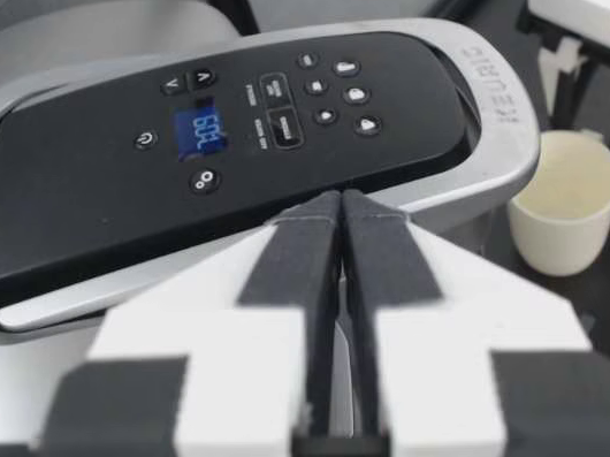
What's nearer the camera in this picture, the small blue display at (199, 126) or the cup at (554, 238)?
the small blue display
